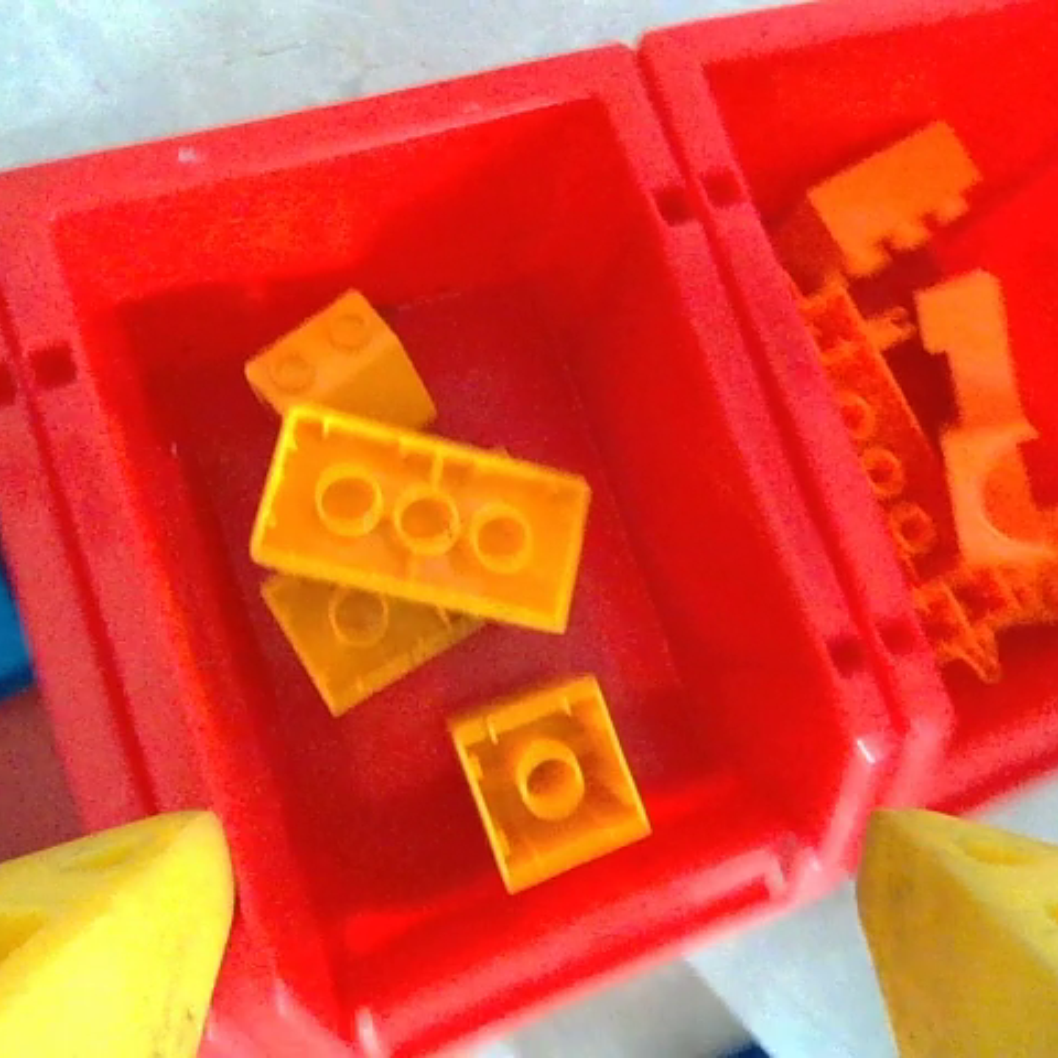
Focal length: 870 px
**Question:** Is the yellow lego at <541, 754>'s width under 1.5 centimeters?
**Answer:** no

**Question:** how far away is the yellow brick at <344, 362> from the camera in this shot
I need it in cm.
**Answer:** approx. 19.3 centimeters

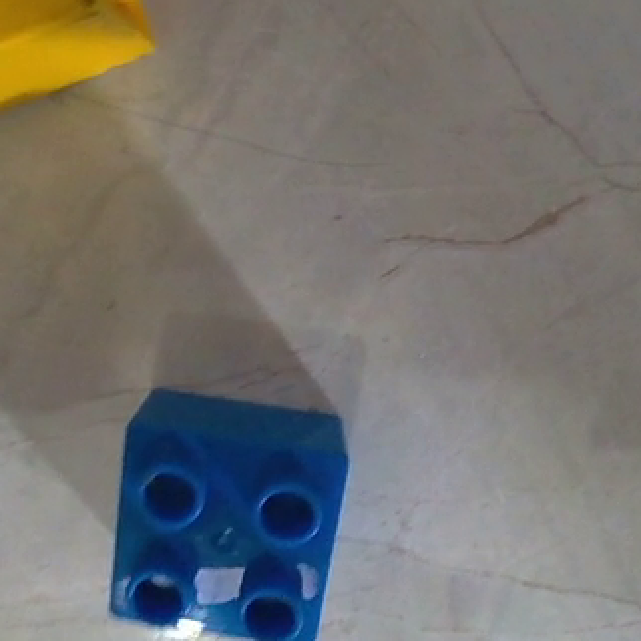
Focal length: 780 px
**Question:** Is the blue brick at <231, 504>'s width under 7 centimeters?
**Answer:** yes

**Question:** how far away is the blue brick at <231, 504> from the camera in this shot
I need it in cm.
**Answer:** approx. 10.9 centimeters

